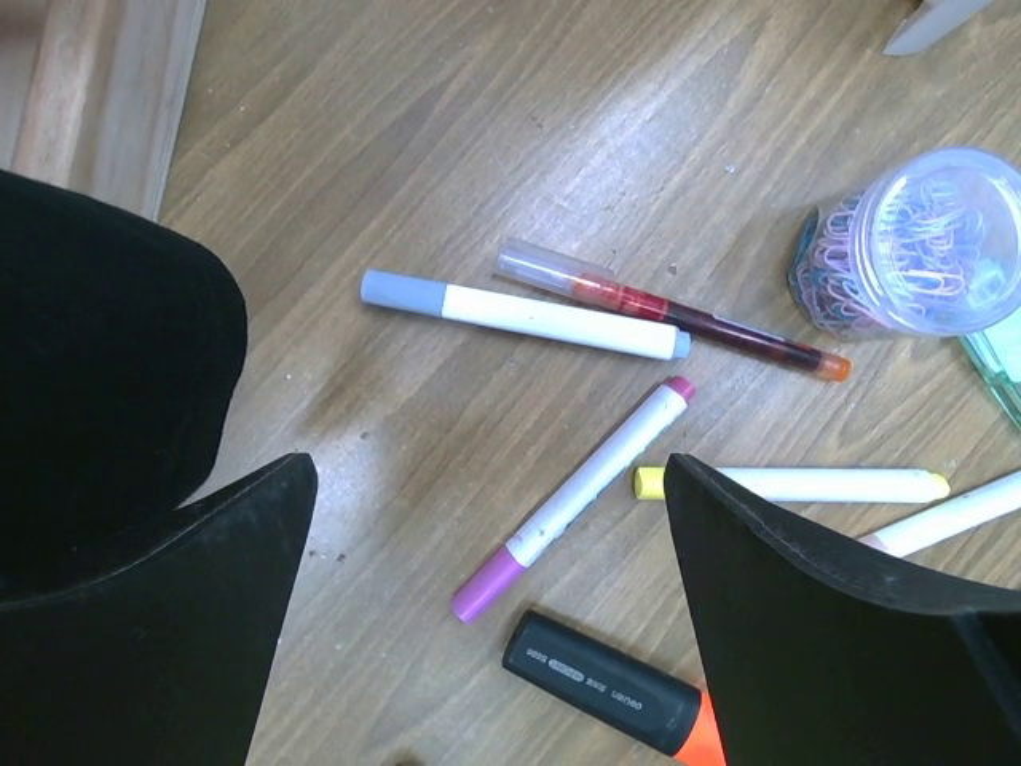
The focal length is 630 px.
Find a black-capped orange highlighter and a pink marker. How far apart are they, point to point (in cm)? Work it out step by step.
Black-capped orange highlighter: pixel (650, 706), depth: about 23.0 cm
Pink marker: pixel (664, 406), depth: about 23.2 cm
Offset in the image plane: about 11.1 cm
Depth offset = 23.2 - 23.0 = 0.2 cm
Distance = sqrt(offset in the image plane^2 + depth offset^2) = sqrt(11.1^2 + 0.2^2) = 11.1 cm
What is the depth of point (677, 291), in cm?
24.3
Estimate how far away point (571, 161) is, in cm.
23.9
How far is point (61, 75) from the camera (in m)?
0.18
